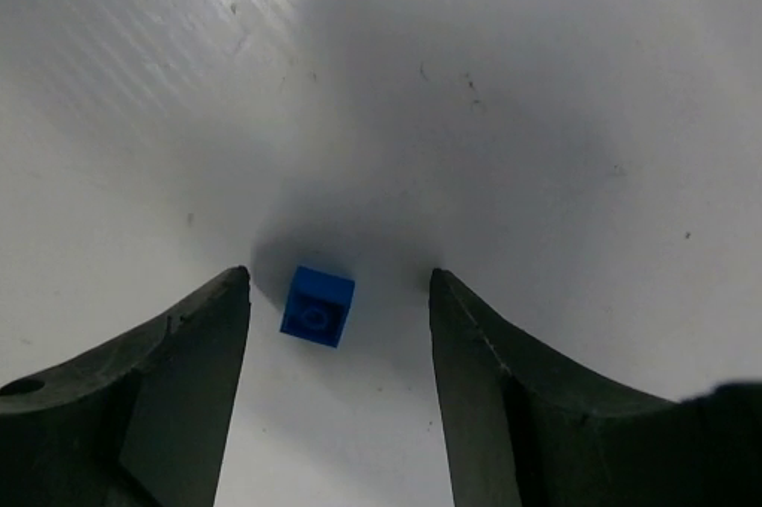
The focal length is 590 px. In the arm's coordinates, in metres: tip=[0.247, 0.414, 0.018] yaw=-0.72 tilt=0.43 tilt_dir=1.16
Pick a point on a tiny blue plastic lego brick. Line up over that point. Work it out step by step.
Tiny blue plastic lego brick: pixel (321, 295)
Going straight down, the gripper lands at: (337, 282)
Offset right in the image: about -0.003 m
Offset up in the image: about -0.003 m
Image right, in the arm's axes = (cos(yaw), sin(yaw)) = (cos(-0.72), sin(-0.72)) = (0.752, -0.659)
Image up, in the arm's axes = (-sin(yaw), cos(yaw)) = (0.659, 0.752)
Move = offset right * image right + offset up * image up = -0.003 * (0.752, -0.659) + (-0.003) * (0.659, 0.752) = (-0.004, 0.000) m
Goal = tip + move = (0.247, 0.414) + (-0.004, 0.000) = (0.243, 0.414) m
Length of the move = sqrt((-0.004)^2 + 0.000^2) = 0.004 m
Lined up already (within 0.02 m)? 0.004 < 0.02, so yes
